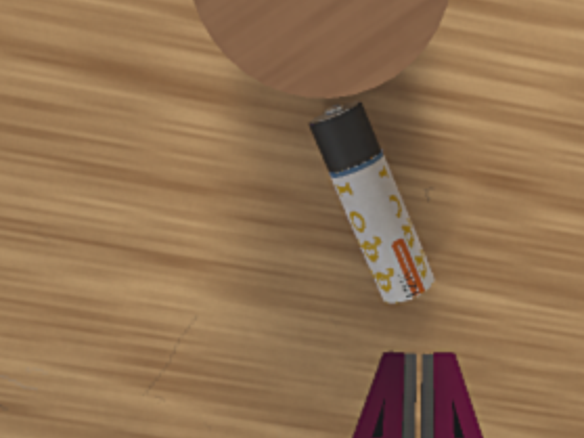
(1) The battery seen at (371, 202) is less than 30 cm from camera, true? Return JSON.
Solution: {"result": true}
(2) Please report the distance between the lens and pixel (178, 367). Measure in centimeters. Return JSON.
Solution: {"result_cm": 24}
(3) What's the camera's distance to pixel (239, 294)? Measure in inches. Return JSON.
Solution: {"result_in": 9}
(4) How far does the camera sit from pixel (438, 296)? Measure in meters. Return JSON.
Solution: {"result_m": 0.23}
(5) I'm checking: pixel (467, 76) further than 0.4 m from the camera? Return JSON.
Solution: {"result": false}
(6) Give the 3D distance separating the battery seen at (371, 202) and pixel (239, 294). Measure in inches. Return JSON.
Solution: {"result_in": 2}
